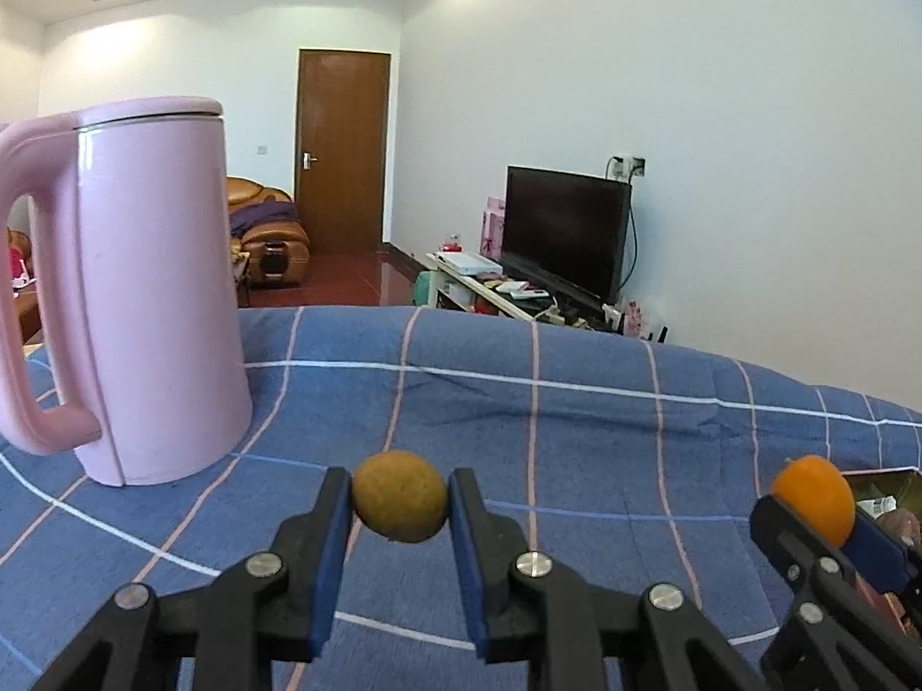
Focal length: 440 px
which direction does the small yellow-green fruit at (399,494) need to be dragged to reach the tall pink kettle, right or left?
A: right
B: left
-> B
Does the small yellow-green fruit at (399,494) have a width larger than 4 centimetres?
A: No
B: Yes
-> A
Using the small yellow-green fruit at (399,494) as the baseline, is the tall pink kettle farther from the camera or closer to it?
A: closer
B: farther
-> B
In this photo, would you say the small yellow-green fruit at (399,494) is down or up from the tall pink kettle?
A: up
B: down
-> B
